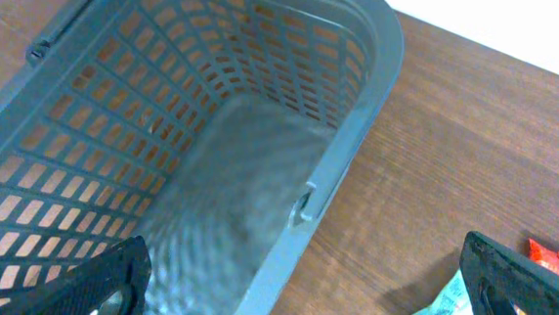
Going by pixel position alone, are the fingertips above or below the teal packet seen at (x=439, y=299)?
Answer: above
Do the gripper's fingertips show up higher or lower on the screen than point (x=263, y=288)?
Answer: higher
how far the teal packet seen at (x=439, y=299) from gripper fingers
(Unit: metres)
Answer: roughly 0.382 m
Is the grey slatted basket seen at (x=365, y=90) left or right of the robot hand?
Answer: right
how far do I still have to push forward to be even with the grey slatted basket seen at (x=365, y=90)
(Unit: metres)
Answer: roughly 0.136 m
